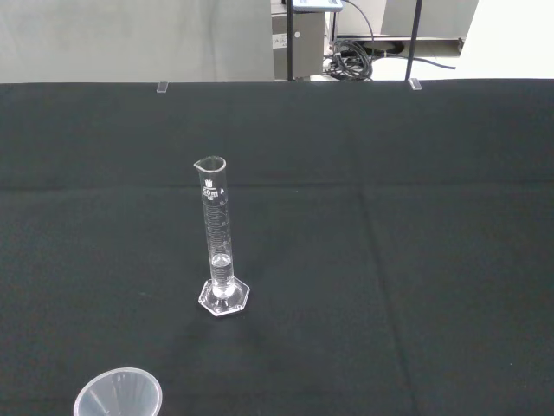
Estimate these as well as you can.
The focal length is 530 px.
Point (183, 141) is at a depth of 89.2 centimeters.
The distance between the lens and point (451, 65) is 269.9 centimeters.
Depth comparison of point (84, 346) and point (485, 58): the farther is point (485, 58).
